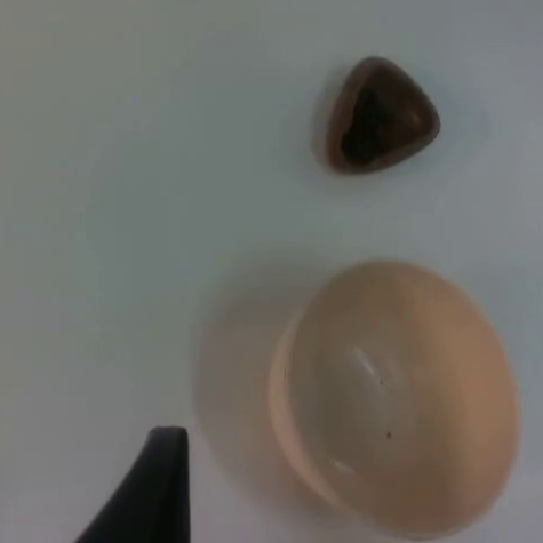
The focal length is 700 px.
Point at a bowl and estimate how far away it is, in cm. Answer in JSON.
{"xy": [393, 389], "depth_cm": 43.9}
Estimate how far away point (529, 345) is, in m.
0.50
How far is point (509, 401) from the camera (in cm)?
41.0
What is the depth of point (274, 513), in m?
0.39
